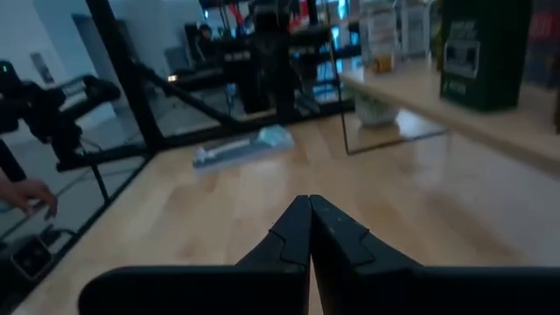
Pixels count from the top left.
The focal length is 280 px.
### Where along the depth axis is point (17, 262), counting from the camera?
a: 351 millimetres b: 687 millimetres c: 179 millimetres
a: 351 millimetres

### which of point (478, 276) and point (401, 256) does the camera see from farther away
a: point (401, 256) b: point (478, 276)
a: point (401, 256)

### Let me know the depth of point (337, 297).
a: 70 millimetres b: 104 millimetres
a: 70 millimetres

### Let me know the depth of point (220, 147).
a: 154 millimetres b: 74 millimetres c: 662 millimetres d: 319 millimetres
c: 662 millimetres

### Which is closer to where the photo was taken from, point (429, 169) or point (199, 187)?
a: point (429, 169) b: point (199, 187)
a: point (429, 169)

